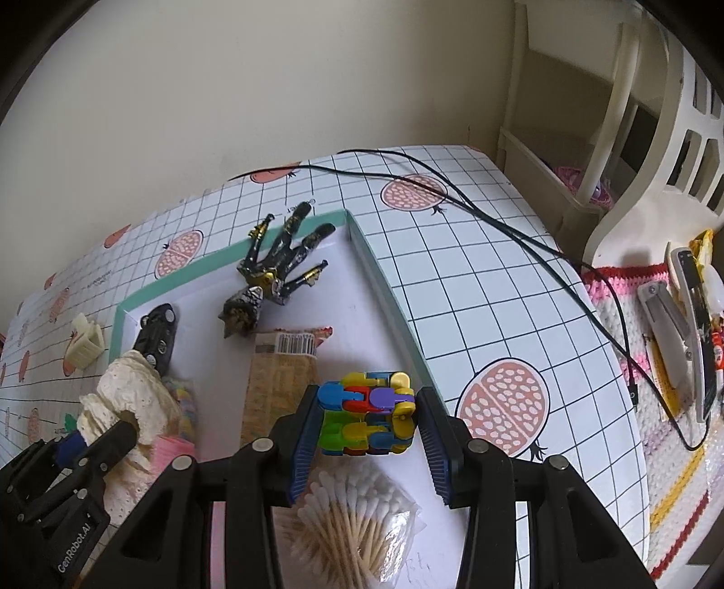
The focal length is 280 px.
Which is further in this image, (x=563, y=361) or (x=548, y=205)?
(x=548, y=205)

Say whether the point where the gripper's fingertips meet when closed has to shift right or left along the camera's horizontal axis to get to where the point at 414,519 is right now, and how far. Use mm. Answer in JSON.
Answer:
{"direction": "right", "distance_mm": 21}

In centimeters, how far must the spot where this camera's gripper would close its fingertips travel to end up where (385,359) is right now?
4.5

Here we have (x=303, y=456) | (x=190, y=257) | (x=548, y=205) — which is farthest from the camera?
(x=548, y=205)

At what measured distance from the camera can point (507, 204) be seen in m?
0.243

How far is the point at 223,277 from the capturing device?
0.210 meters

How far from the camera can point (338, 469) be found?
11.8 centimetres

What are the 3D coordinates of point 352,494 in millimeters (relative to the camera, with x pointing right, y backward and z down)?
(-6, -109, 79)

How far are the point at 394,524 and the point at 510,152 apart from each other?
18.71 inches

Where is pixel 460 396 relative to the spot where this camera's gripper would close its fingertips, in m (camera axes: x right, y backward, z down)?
(0.056, -0.029, 0.010)

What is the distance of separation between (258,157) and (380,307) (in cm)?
33.9

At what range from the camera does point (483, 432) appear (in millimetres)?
146

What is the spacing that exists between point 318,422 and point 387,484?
51mm

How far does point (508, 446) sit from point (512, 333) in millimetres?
77

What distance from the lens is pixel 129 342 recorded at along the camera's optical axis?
0.184m

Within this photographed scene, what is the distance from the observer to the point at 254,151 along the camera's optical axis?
1.116 feet

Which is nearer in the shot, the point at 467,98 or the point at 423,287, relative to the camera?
the point at 423,287

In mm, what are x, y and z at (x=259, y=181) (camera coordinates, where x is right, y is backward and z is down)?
(-131, -293, -168)

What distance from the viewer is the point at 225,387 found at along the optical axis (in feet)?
0.548

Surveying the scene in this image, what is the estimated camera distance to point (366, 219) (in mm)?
239

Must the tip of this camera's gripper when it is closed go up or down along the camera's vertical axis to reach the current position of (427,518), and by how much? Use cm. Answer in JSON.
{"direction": "down", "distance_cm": 7.3}

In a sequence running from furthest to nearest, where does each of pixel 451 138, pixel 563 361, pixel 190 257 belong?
pixel 451 138 > pixel 190 257 > pixel 563 361

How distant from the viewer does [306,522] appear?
10.4cm

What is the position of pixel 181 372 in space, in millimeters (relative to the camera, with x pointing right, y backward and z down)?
(-140, -174, 40)

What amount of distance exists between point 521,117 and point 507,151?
0.069 metres

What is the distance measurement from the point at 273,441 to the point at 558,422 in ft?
0.555
